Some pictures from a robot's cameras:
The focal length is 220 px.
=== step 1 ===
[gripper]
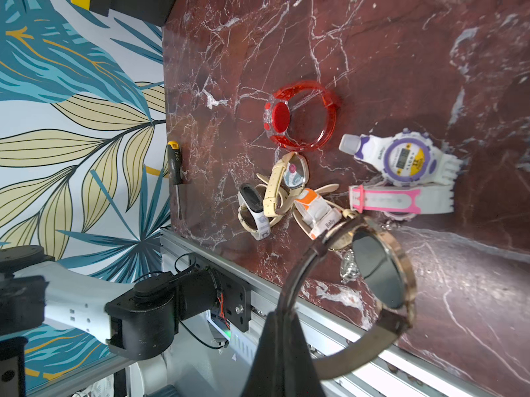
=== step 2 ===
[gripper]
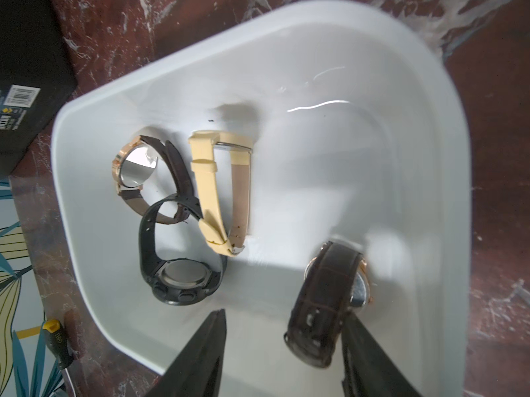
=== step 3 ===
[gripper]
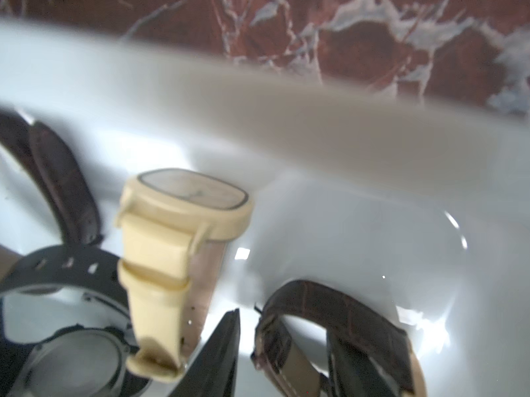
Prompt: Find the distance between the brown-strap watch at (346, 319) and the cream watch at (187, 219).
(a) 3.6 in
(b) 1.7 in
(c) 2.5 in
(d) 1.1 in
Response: (c) 2.5 in

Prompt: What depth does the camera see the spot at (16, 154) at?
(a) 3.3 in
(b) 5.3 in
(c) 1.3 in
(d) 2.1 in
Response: (a) 3.3 in

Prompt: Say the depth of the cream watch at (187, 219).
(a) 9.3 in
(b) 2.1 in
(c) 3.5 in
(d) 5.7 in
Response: (b) 2.1 in

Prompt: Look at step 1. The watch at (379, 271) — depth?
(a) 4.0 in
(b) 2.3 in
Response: (a) 4.0 in

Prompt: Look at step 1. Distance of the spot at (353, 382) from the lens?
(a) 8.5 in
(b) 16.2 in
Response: (a) 8.5 in

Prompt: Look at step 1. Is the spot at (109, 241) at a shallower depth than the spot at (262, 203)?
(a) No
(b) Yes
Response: (a) No

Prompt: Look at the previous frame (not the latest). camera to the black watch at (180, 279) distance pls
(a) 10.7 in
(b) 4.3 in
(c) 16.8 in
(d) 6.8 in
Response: (d) 6.8 in

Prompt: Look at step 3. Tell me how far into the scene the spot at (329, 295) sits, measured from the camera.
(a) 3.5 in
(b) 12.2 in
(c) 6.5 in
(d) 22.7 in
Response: (a) 3.5 in

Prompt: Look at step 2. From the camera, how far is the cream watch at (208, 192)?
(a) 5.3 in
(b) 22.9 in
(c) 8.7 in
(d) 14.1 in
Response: (a) 5.3 in

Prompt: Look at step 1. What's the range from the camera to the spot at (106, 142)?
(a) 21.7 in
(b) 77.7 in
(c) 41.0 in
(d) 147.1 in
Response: (a) 21.7 in

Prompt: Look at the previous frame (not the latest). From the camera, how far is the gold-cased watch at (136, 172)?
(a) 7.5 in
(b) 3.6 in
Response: (a) 7.5 in

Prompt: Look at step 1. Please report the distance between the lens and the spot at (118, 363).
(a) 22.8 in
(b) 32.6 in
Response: (a) 22.8 in

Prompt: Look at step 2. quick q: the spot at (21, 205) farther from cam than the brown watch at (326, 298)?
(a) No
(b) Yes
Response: (b) Yes

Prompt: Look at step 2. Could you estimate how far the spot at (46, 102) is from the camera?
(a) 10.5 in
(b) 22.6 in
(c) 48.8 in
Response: (a) 10.5 in

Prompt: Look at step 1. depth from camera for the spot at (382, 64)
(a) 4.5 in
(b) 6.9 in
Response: (b) 6.9 in

